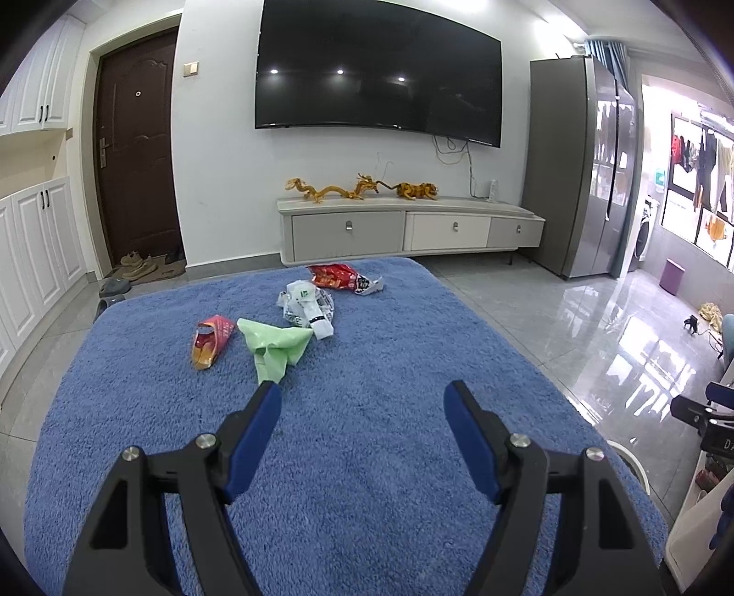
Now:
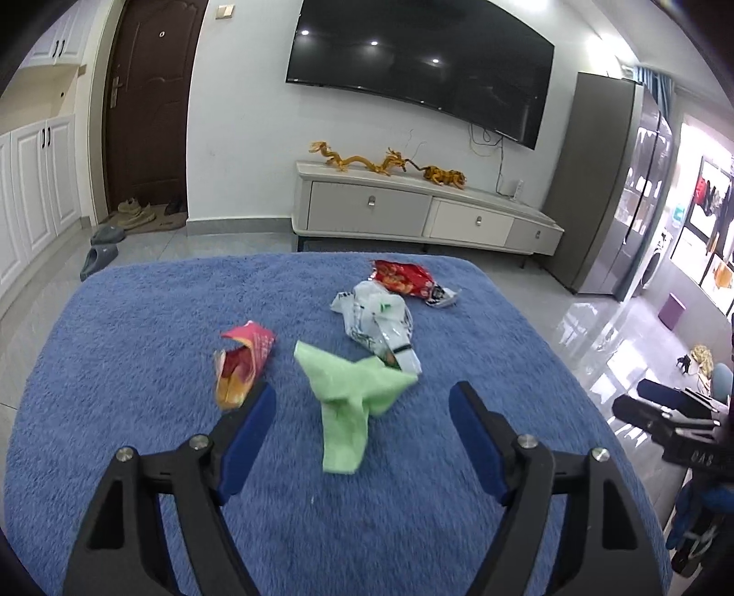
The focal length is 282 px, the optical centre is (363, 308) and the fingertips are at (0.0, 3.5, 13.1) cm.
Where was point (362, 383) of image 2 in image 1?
[277, 336]
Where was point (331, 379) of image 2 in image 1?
[258, 336]
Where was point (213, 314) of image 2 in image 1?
[197, 319]
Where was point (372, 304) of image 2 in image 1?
[295, 293]
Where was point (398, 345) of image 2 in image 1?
[313, 317]
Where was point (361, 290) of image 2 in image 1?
[291, 286]
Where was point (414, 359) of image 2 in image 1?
[325, 325]
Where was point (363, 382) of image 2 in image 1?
[278, 336]
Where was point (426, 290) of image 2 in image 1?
[352, 282]
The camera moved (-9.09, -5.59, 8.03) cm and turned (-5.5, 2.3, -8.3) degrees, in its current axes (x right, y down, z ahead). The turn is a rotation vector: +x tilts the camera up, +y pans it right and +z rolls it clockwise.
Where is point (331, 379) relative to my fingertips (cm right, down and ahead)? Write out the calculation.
Match in image 1: (258, 336)
Lens distortion: too large to triangulate
Depth ≈ 16.6 cm
Right of the camera = (x − centre x) × depth ÷ focal length = (331 − 363) × 16.6 ÷ 282 = -1.9 cm
Down from the camera = (y − centre y) × depth ÷ focal length = (379 − 308) × 16.6 ÷ 282 = 4.2 cm
Offset = (right, down, depth) − fingertips = (-1.9, 4.2, 16.6) − (0.0, 3.5, 13.1) = (-1.9, 0.7, 3.5) cm
If I closed now, would that point be between the fingertips? no
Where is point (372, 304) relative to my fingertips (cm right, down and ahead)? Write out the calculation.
Match in image 1: (295, 293)
Lens distortion: small
With the camera's turn undone = (295, 293) rotated by (5.5, -2.3, 8.3) degrees = (287, 255)
Shift in x = 287 − 372 = -85 px
Pixels from centre = 287 − 363 = -76 px
Depth = (focal length × move right − pixels from centre × move ahead) ÷ shift = (282 × (-9.09) − (-76) × 8.03) ÷ (-85) = (-2563.38 − (-610.28)) ÷ (-85) = -1953.1 ÷ (-85) = 23.0 cm
Right of the camera = (x − centre x) × depth ÷ focal length = (372 − 363) × 23.0 ÷ 282 = 0.7 cm
Down from the camera = (y − centre y) × depth ÷ focal length = (304 − 308) × 23.0 ÷ 282 = -0.3 cm
Offset = (right, down, depth) − fingertips = (0.7, -0.3, 23.0) − (0.0, 3.5, 13.1) = (0.7, -3.8, 9.9) cm
If I closed now, would that point be between the fingertips? no
